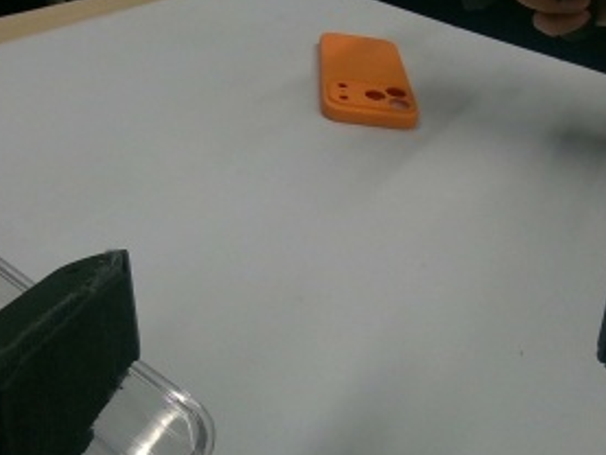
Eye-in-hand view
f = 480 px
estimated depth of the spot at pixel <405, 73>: 0.410 m.
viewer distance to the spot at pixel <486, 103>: 0.415 m.
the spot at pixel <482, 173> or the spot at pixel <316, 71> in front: The spot at pixel <482, 173>.
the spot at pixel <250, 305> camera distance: 0.226 m.
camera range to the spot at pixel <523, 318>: 0.239 m.
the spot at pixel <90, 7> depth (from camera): 0.516 m.
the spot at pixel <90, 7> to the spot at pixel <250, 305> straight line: 0.444 m.
